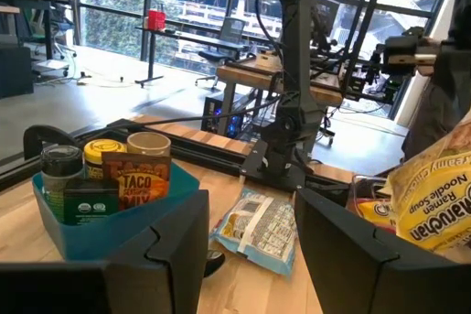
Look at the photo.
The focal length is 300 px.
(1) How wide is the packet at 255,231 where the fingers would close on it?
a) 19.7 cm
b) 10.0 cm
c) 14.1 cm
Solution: b
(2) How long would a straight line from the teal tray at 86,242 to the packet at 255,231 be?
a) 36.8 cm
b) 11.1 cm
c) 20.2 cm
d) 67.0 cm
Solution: c
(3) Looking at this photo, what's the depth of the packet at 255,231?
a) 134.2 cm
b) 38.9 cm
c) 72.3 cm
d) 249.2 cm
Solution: b
